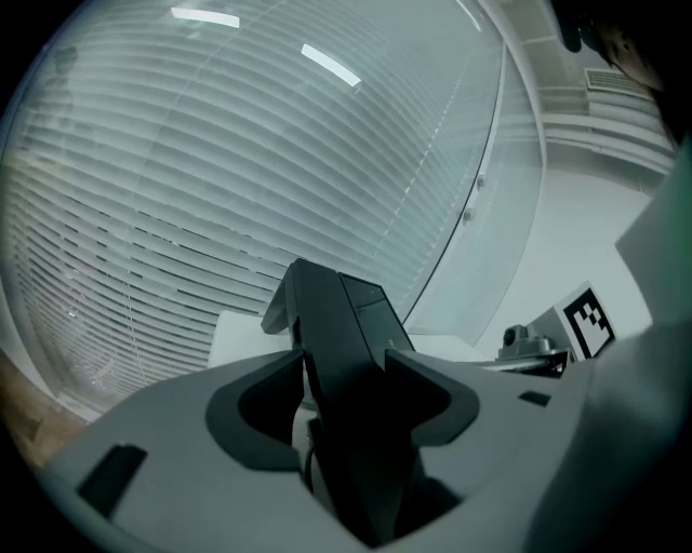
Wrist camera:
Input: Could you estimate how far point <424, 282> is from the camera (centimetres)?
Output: About 36 centimetres.
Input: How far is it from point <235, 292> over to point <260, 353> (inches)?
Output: About 5 inches.
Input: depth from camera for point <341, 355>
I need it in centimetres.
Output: About 9 centimetres.
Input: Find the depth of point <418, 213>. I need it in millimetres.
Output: About 302 millimetres.
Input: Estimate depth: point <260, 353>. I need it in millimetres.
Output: About 144 millimetres.
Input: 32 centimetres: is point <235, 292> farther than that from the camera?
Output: No.
